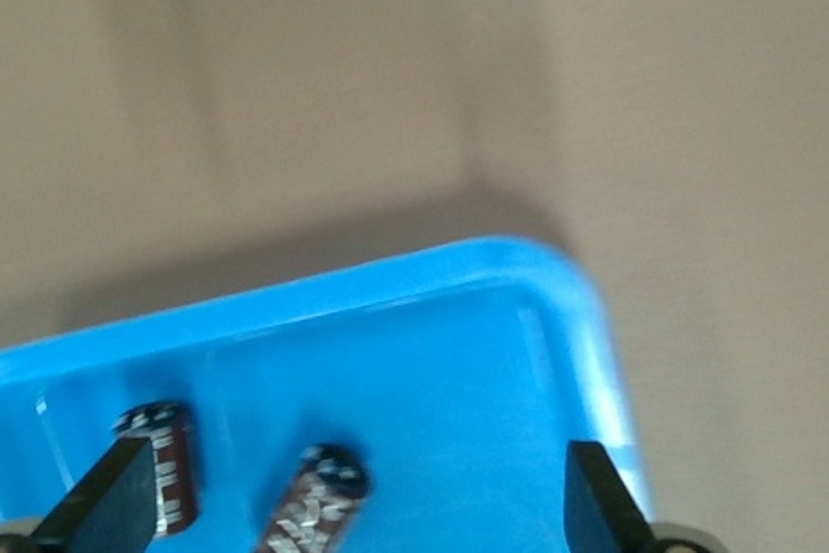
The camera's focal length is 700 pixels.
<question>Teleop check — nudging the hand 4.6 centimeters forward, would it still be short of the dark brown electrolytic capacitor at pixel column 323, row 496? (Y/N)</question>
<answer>Y</answer>
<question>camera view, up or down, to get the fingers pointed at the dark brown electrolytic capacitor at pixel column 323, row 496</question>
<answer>down</answer>
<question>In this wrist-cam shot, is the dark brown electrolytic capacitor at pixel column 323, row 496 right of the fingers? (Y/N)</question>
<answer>N</answer>
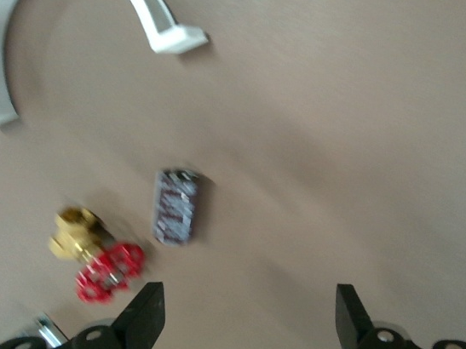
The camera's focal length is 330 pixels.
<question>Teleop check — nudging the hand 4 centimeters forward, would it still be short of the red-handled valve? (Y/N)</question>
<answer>Y</answer>
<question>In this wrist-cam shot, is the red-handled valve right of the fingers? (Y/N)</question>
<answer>N</answer>
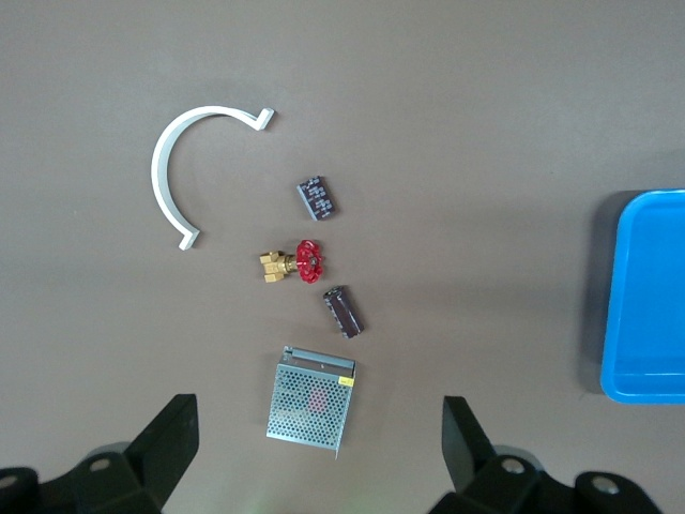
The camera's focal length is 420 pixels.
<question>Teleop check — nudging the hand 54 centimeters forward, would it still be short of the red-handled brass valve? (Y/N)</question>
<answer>N</answer>
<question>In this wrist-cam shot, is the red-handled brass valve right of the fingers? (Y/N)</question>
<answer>N</answer>
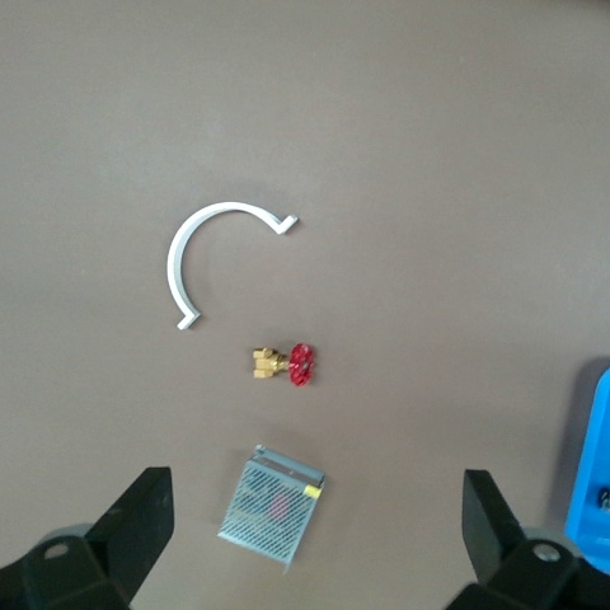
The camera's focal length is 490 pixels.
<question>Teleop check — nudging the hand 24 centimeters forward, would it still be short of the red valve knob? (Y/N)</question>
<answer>Y</answer>
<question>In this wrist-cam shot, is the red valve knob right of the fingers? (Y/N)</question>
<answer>N</answer>
